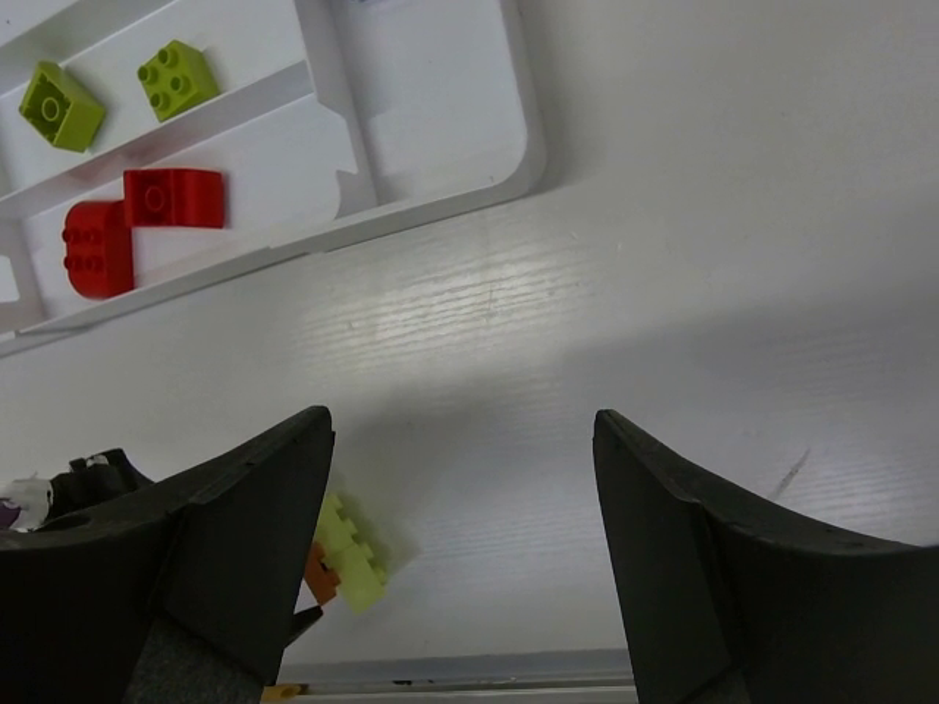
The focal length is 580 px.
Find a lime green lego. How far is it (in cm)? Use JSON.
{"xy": [56, 106], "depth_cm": 33.8}
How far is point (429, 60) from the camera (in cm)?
28.4
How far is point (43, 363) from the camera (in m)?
0.393
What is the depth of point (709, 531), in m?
0.074
